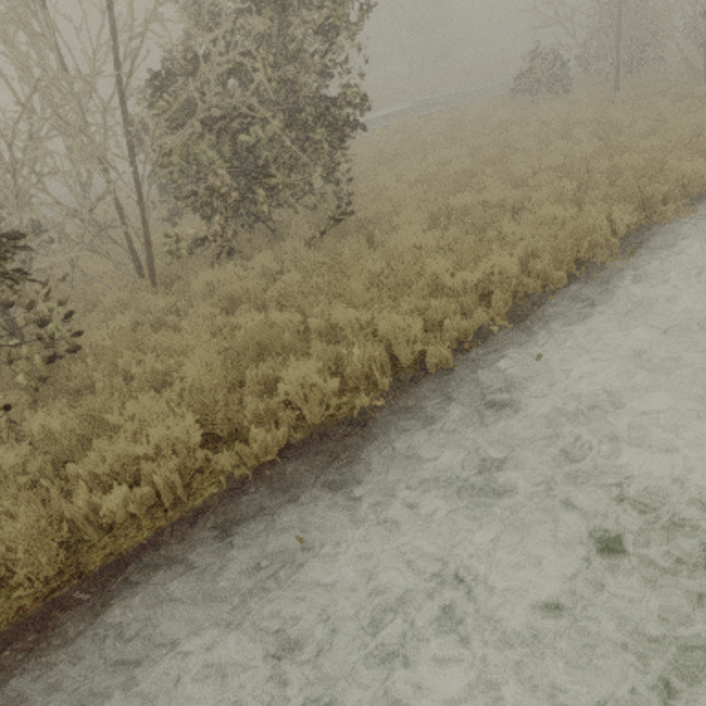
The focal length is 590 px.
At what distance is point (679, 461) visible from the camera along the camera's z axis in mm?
4841

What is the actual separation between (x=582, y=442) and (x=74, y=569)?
4.38 m

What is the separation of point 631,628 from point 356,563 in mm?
1943

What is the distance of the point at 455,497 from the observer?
4.93 m

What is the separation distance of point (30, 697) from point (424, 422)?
3612mm

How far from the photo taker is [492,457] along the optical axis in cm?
524

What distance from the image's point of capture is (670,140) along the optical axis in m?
11.9

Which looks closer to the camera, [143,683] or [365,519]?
[143,683]

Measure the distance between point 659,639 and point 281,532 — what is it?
285 centimetres

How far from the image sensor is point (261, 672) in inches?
157

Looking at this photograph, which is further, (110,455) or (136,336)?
(136,336)

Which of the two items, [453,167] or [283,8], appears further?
[453,167]

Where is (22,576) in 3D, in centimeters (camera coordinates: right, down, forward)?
(-238, 161, 460)

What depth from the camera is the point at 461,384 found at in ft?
20.4

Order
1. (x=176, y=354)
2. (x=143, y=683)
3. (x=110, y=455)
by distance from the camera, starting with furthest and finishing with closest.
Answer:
(x=176, y=354), (x=110, y=455), (x=143, y=683)

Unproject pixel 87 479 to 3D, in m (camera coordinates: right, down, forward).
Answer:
(-2.44, 1.15, 5.75)

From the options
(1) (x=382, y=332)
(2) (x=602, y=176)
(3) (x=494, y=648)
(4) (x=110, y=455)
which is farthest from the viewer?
(2) (x=602, y=176)

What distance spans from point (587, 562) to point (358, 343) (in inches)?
131

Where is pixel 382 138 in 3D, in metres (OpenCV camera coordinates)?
(1.04, -7.28, 19.43)

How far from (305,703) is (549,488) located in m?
2.42

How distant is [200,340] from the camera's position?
7.35 m

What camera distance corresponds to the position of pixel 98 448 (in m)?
5.83

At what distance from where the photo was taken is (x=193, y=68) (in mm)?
9465
